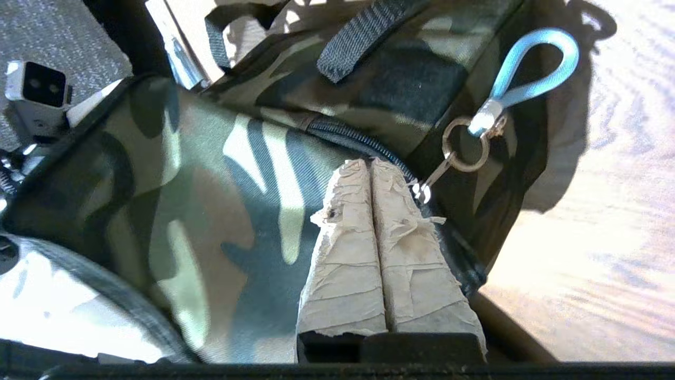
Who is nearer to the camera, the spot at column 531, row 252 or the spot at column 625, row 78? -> the spot at column 625, row 78
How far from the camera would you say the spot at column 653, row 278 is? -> approximately 0.332 meters
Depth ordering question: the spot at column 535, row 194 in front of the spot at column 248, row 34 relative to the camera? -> yes
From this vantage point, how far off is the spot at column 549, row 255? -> approximately 0.405 meters
